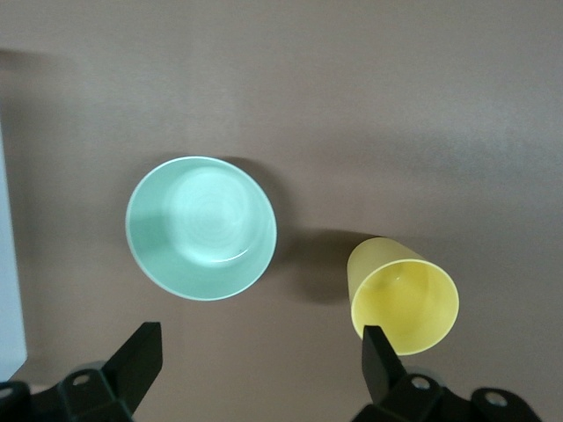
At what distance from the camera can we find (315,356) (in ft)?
1.137

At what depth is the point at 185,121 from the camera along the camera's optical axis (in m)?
0.293

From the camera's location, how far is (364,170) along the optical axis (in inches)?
11.77

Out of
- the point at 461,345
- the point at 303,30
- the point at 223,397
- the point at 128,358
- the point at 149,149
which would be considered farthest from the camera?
the point at 223,397

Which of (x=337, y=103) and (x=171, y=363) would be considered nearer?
(x=337, y=103)

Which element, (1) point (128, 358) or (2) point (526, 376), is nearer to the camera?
(1) point (128, 358)

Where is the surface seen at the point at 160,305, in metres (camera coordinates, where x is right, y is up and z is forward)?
(-0.123, -0.090, 0.337)

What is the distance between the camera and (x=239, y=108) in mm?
289

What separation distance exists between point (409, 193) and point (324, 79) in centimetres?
12.4

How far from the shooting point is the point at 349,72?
0.280 metres

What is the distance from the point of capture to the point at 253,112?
28.9cm

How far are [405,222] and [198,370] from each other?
25.7cm

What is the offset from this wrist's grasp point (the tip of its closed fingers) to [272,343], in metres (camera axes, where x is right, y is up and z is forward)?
(-0.002, -0.068, 0.180)

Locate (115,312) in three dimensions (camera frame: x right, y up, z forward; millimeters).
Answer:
(-169, -98, 340)

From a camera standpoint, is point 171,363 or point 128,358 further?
point 171,363

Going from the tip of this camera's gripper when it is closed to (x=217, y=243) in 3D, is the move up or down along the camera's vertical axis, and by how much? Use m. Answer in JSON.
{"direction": "up", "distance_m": 0.036}

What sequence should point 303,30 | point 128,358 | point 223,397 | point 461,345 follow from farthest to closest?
point 223,397
point 461,345
point 303,30
point 128,358

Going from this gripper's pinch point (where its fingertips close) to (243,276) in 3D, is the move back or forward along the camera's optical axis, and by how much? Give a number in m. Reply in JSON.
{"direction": "forward", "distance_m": 0.129}

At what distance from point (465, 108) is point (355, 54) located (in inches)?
4.06

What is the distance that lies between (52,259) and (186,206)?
146 mm

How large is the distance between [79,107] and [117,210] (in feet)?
0.308

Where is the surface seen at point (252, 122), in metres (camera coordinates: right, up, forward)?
(-0.027, 0.079, 0.291)

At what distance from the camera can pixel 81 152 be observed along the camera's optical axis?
30.1 cm

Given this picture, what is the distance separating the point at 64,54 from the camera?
0.281 m

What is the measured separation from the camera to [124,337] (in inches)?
13.64

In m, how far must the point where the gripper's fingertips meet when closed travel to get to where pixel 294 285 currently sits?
0.165

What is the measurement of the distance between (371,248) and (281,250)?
0.083 m
